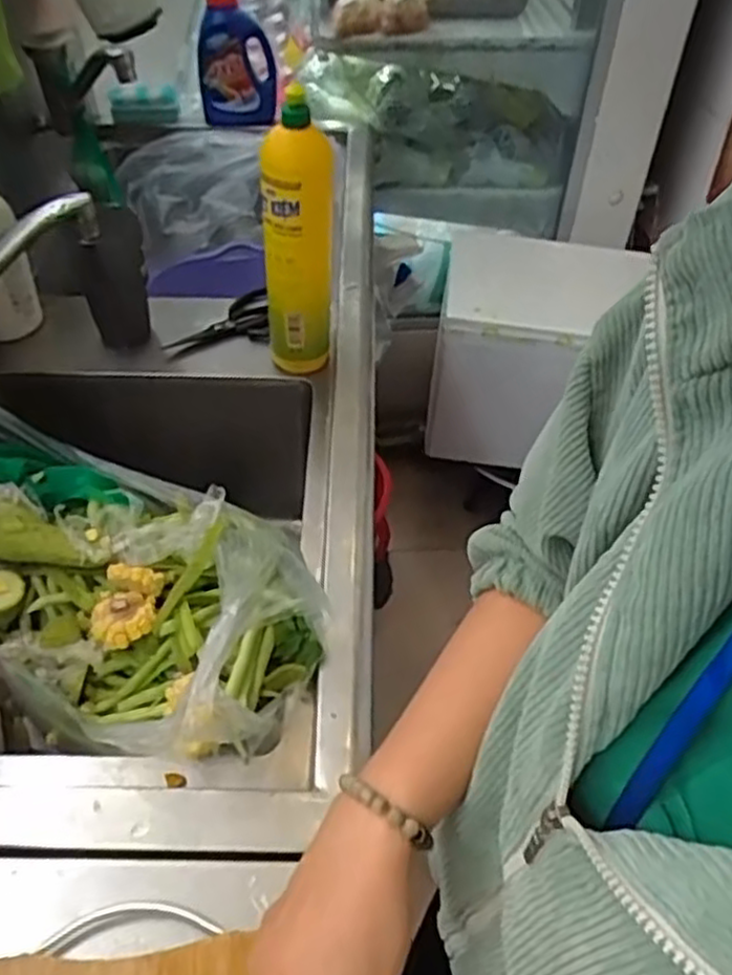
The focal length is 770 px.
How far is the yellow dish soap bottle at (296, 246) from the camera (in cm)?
78.3
